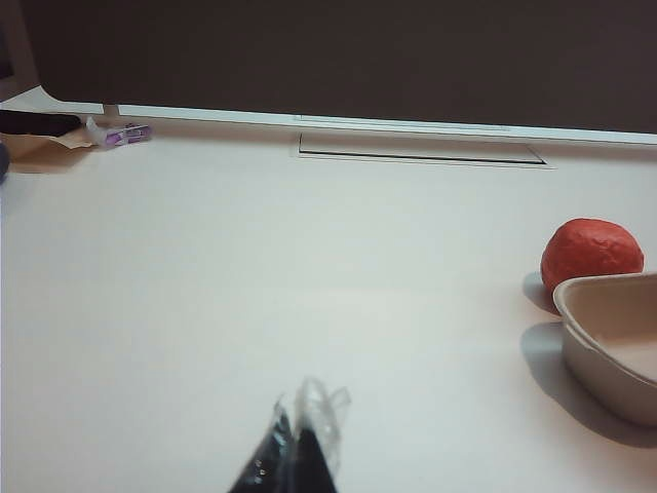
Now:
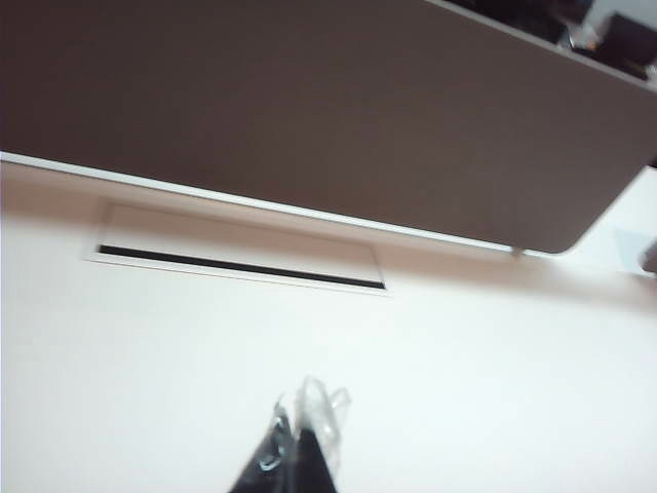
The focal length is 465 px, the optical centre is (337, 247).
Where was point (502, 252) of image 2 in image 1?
out of view
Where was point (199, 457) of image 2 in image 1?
[407, 235]
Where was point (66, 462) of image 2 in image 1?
[309, 233]
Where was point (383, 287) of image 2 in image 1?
[544, 163]
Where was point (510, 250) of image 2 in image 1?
out of view
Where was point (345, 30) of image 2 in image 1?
out of view
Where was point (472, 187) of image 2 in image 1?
[616, 67]
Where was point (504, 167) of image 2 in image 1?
[644, 39]
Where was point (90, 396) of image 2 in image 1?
[317, 209]
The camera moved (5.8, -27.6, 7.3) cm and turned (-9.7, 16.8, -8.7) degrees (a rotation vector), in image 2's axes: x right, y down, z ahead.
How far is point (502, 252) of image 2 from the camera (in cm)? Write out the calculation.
Match in image 1: out of view, so can't triangulate
Depth ≈ 88.1 cm
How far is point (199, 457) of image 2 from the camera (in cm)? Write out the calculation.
Match in image 1: (407, 235)
Lens distortion: small
Corrected for the turn = (407, 235) rotated by (9.7, -16.8, 8.7) degrees = (277, 155)
Shift in y = 155 - 457 = -302 px
Pixels from centre = 155 - 247 = -92 px
Depth = (focal length * move down - pixels from centre * move ahead) / shift = (465 * (-27.6) - (-92) * 7.3) / (-302) = (-12834 - (-671.6)) / (-302) = -12162.4 / (-302) = 40.3 cm
